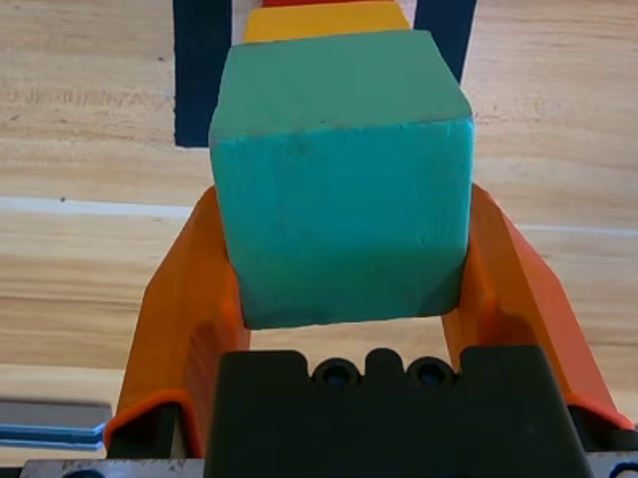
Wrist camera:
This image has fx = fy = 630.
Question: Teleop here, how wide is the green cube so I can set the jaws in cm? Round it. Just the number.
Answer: 4

